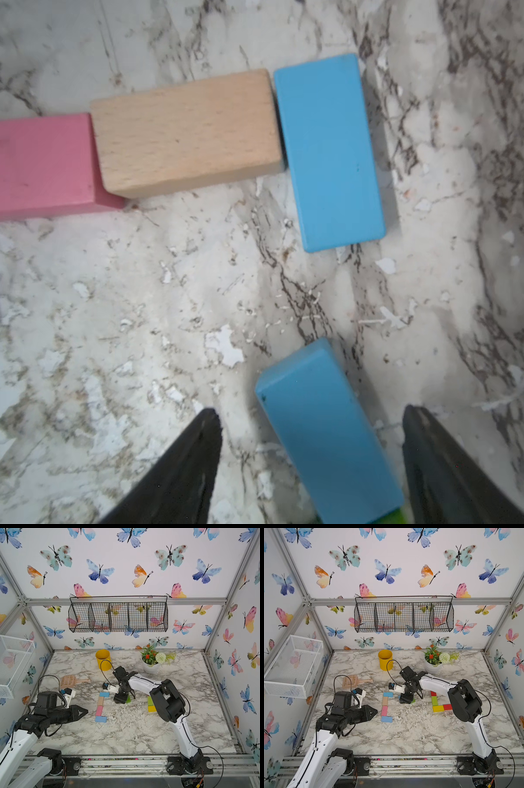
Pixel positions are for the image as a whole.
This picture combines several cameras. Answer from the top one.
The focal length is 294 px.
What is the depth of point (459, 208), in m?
0.112
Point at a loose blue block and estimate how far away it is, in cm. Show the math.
Position in the image: (324, 426)
Edge pixels: (295, 465), (372, 427)
Size in the image = √((372 - 295)² + (465 - 427)²) = 86 px
Actual size ≈ 2.9 cm
Distance from the camera = focal length × actual size / size in the image = 294 × 2.9 / 86 = 9.9 cm
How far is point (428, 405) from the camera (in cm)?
11.4
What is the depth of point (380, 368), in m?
0.113
